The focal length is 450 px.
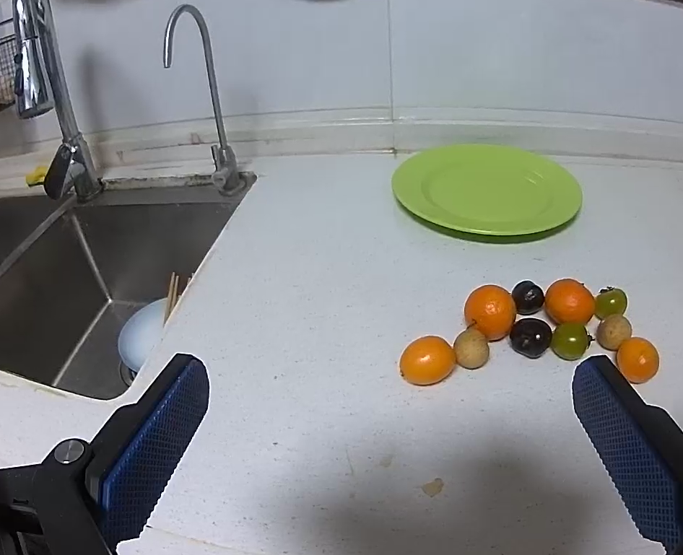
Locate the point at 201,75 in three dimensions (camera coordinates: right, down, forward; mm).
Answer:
(-214, -290, 582)

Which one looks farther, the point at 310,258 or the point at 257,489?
the point at 310,258

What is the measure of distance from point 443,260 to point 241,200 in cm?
28.2

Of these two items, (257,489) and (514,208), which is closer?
(257,489)

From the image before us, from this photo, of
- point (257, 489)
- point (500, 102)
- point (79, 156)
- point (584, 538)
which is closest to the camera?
point (584, 538)

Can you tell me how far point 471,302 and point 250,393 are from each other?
17.0cm

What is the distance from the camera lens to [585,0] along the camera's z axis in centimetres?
42.9

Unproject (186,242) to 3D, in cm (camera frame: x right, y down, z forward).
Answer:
(-22.4, -4.6, 61.1)

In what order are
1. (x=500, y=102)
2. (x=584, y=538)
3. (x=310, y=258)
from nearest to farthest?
1. (x=584, y=538)
2. (x=310, y=258)
3. (x=500, y=102)

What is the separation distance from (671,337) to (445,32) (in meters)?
0.450

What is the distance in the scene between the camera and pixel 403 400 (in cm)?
28.6

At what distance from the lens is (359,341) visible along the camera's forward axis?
0.334 meters

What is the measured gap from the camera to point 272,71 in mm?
568

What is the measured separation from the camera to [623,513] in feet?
0.628

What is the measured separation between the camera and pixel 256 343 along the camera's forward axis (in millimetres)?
342

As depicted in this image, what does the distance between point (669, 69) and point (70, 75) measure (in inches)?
37.78

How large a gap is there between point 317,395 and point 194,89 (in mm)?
511

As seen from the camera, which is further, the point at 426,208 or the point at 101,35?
the point at 101,35

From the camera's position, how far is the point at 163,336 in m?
0.353

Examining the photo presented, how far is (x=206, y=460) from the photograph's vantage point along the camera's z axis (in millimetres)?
260

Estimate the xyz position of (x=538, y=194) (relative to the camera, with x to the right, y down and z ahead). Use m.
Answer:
(0.224, -0.092, 0.464)

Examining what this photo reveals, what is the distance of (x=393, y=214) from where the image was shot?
0.471 meters

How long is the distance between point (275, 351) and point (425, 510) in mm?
163
